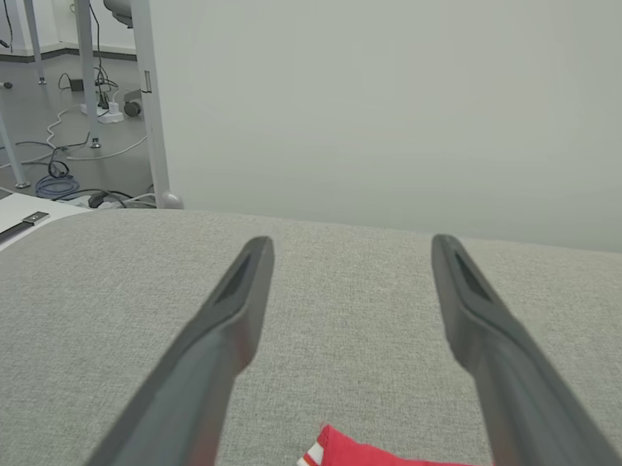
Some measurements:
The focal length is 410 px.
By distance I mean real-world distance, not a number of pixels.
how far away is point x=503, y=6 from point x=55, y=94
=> My estimate is 222.5 cm.
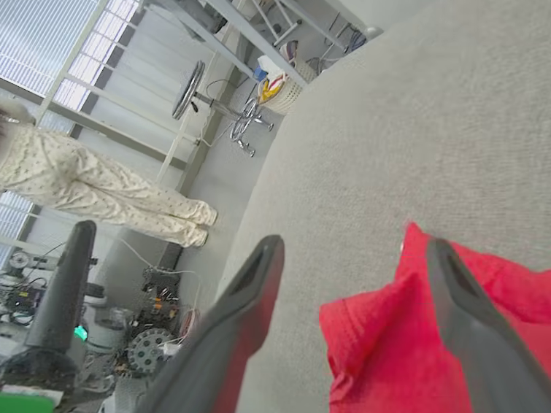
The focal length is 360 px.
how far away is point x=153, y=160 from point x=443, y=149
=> My estimate is 403.4 cm.
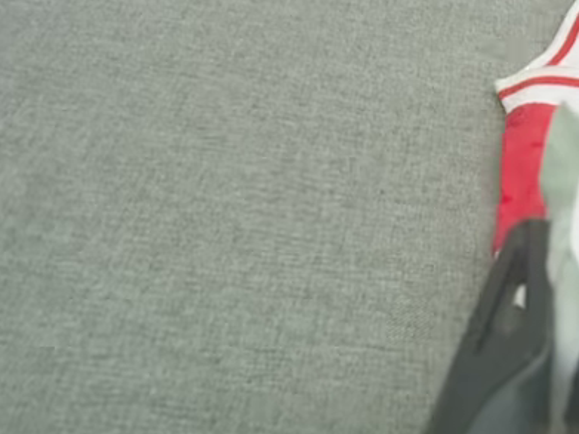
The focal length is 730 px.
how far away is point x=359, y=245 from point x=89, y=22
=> My estimate is 12.0 cm.
